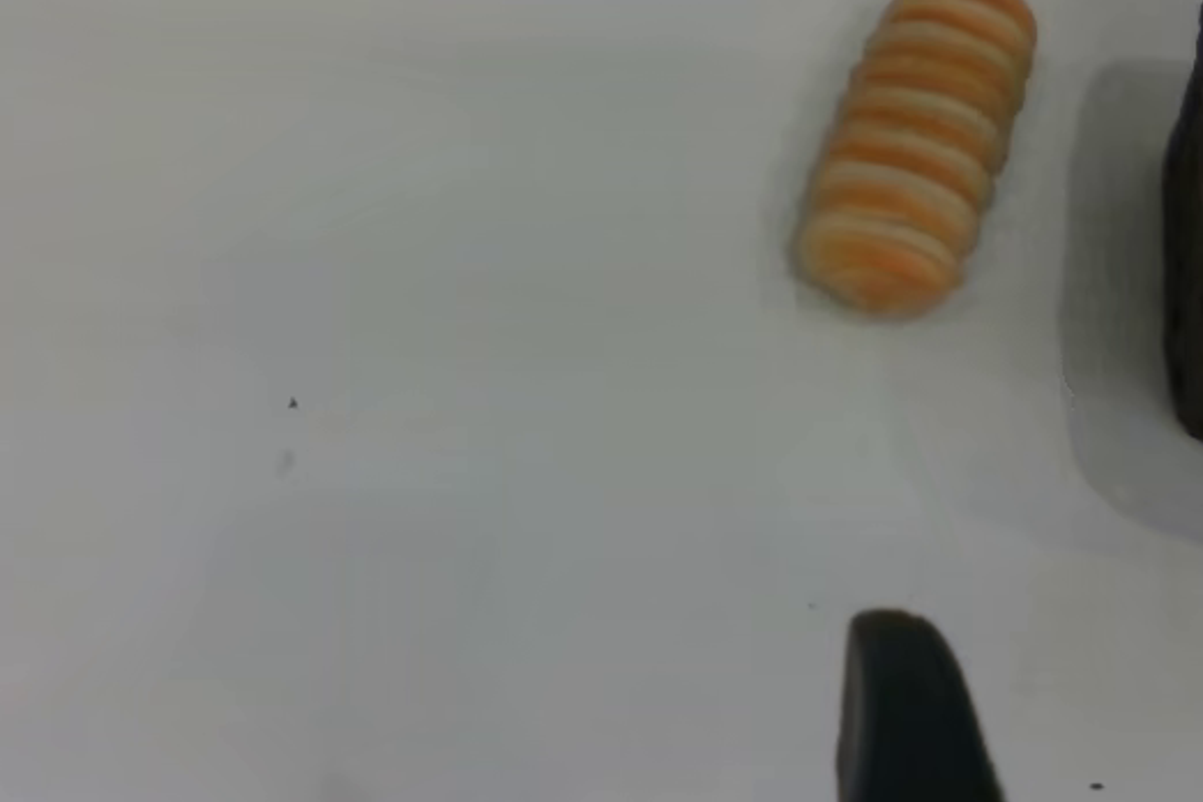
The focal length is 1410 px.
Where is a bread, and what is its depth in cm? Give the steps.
Pixel: (916, 141)
Endpoints: (837, 109), (1001, 173)
Span in the image = √((1001 − 837)² + (173 − 109)²) = 176 px
Physical span ≈ 6.4 cm
Distance from the camera = focal length × physical span / span in the image = 1410 × 6.4 / 176 = 51.3 cm
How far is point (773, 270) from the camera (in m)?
0.529
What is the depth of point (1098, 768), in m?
0.470
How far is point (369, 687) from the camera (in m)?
0.462
